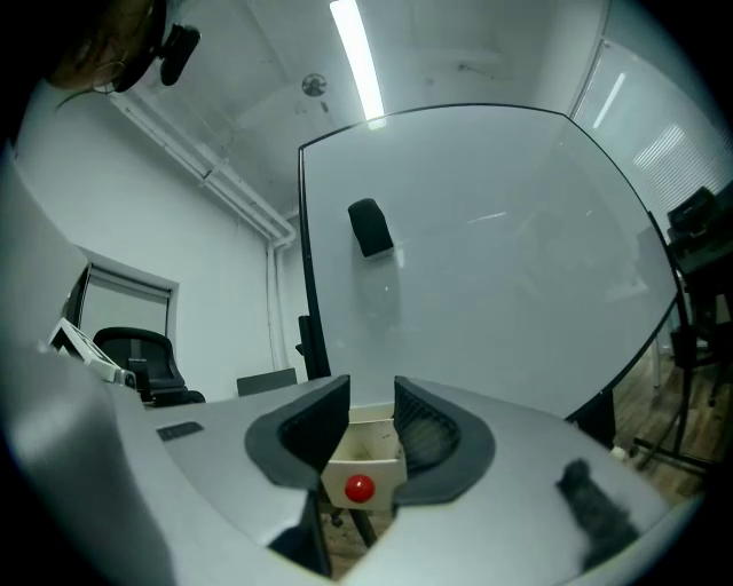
The surface at (469, 220) is further than the surface at (478, 378) by how much in metres?
0.06 m
How far from the camera would you say the surface at (274, 197) is in metres?
2.41 m
Depth reading at the surface at (396, 262) in metres?
0.29 m
How far does the camera sit from the surface at (267, 266) in metres?
2.27 m
distance from camera to the surface at (276, 192) in metres?
2.43 m
